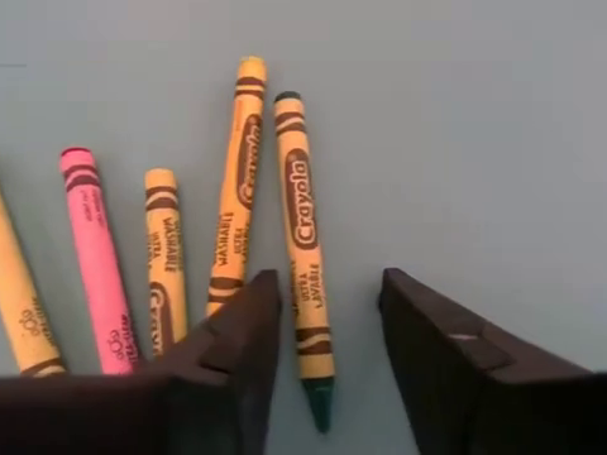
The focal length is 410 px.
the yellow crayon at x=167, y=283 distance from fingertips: 0.041 metres.
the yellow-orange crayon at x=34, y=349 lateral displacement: Left by 0.065 metres.
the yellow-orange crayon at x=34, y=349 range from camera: 0.088 metres.
